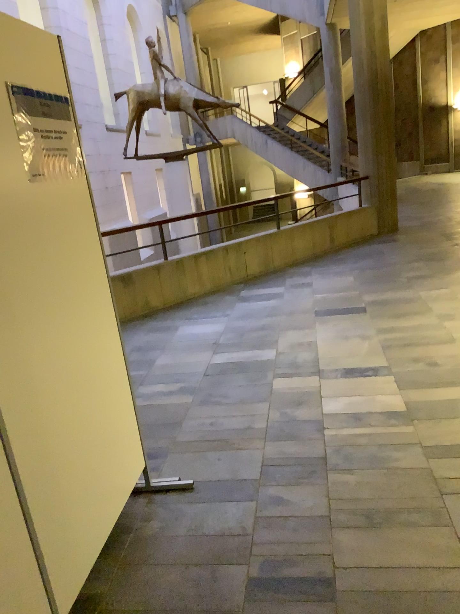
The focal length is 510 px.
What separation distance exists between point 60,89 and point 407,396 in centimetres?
234

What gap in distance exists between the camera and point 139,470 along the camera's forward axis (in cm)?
228

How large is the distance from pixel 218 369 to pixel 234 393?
0.44 m

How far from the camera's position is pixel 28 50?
1.64 meters

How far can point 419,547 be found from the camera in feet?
5.98

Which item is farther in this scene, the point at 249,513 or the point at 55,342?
the point at 249,513

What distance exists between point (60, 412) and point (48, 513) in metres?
0.30

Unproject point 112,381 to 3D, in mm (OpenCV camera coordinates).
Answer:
(-475, 331, 2084)

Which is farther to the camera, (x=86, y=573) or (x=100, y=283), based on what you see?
(x=100, y=283)

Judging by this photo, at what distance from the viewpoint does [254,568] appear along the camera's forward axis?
184cm

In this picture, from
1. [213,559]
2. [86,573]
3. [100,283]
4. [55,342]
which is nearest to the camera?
[55,342]

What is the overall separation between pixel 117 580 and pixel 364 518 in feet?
3.15

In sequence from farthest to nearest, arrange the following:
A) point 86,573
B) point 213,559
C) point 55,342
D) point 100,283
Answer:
point 100,283 → point 213,559 → point 86,573 → point 55,342

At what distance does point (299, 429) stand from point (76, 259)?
1.51 meters

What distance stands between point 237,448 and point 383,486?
767 millimetres

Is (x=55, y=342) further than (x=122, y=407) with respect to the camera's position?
No

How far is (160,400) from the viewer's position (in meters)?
3.30

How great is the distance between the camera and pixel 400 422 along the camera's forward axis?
2633mm

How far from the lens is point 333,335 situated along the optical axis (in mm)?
3953

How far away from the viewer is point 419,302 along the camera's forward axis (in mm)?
4445

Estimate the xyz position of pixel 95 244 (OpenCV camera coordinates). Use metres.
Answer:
(-0.54, -0.22, 2.07)

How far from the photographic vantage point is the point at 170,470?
8.16ft

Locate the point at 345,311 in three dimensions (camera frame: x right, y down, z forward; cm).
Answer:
(102, 10, 447)
